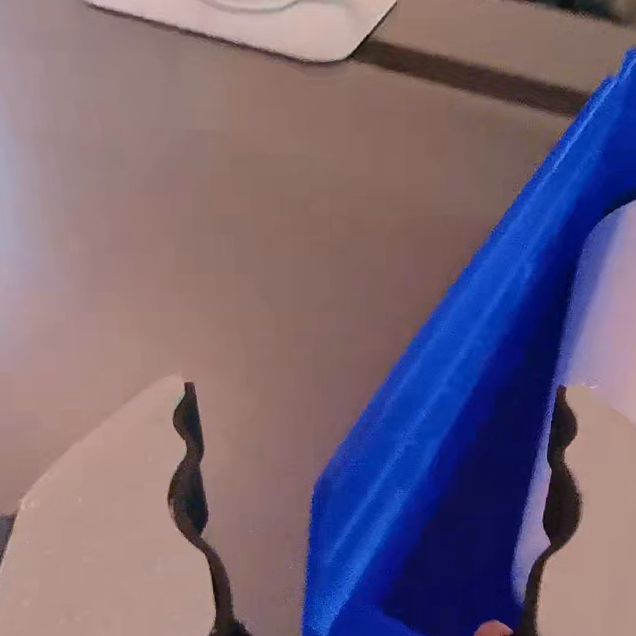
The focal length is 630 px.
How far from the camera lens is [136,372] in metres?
0.291

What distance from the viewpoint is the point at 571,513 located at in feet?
0.280

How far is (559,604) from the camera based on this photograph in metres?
0.069

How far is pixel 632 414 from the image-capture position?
0.214 m

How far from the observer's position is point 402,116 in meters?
0.465

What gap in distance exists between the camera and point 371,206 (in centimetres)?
38.9

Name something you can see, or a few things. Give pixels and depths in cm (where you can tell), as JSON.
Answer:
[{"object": "table", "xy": [46, 237], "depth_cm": 35.6}, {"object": "blue plastic bin", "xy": [446, 401]}]

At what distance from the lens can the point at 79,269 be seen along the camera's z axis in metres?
0.340
